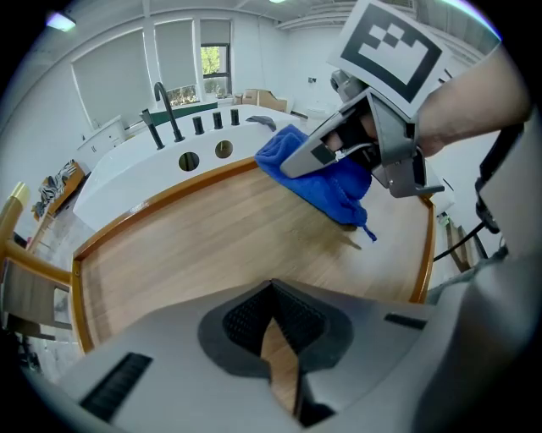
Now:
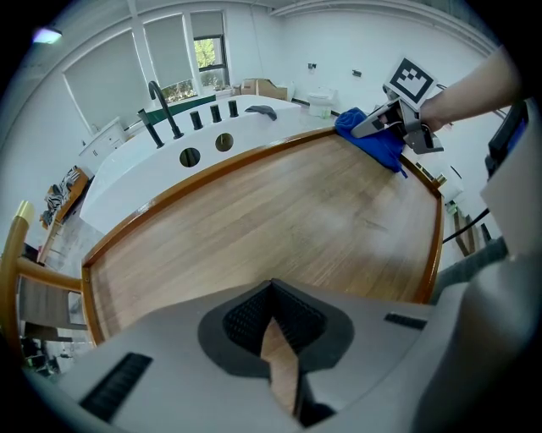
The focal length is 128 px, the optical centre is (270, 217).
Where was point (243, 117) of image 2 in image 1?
[244, 126]
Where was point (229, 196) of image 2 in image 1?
[230, 199]
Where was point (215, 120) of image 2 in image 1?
[216, 127]
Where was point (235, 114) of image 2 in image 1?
[237, 123]
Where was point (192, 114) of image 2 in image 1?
[195, 119]
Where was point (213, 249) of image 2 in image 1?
[213, 248]
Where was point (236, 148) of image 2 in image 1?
[235, 155]
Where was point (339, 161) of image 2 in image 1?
hidden
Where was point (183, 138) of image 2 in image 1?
[184, 141]
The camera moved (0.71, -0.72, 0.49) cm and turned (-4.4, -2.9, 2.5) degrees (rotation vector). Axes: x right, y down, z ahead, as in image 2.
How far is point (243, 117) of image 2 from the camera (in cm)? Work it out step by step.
Match in image 1: (244, 126)
Lens distortion: too large to triangulate
Depth ≈ 57.8 cm
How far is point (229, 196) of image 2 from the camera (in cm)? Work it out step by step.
Match in image 1: (230, 199)
Lens distortion: small
With the camera's turn undone = (230, 199) rotated by (4.4, 2.9, -2.5) degrees = (236, 191)
Shift in x = 236 − 229 = 7 px, too small to triangulate
Depth ≈ 14.7 cm
